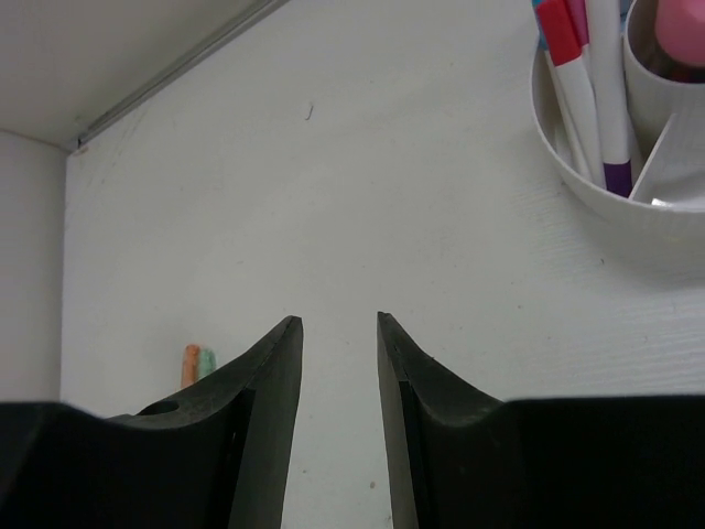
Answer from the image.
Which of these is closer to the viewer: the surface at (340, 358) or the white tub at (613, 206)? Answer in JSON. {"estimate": "white tub at (613, 206)"}
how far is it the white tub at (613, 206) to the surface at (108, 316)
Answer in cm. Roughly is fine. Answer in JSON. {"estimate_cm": 61}
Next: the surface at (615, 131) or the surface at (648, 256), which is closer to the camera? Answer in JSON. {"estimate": "surface at (615, 131)"}
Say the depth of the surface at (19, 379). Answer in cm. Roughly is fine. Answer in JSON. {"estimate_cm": 63}
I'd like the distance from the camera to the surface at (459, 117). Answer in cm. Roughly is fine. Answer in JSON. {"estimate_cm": 35}
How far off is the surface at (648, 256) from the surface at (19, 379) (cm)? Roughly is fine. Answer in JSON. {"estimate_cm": 78}
